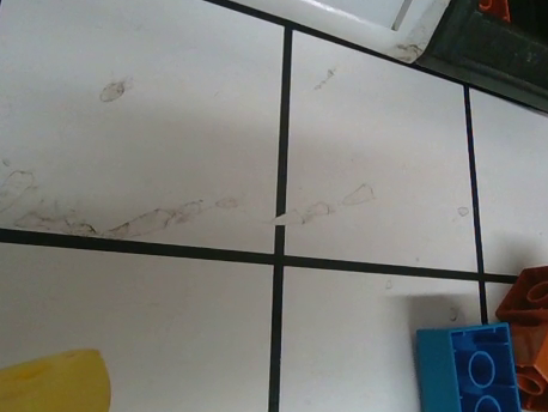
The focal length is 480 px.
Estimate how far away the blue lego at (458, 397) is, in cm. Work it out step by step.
Real span ≈ 3.6 cm
Edge pixels: (422, 403), (516, 389)
Apparent span = sqrt((516 - 422)^2 + (403 - 389)^2) = 95 px
Depth = focal length * real span / apparent span = 480 * 3.6 / 95 = 18.2 cm
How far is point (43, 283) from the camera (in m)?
0.136
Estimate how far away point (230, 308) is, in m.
0.160
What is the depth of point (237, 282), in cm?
16.3
